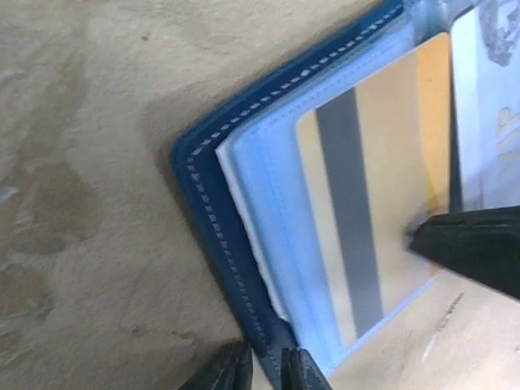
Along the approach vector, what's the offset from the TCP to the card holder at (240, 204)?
1.0 centimeters along the approach axis.
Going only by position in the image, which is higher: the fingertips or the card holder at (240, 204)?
In the image, the card holder at (240, 204) appears higher than the fingertips.
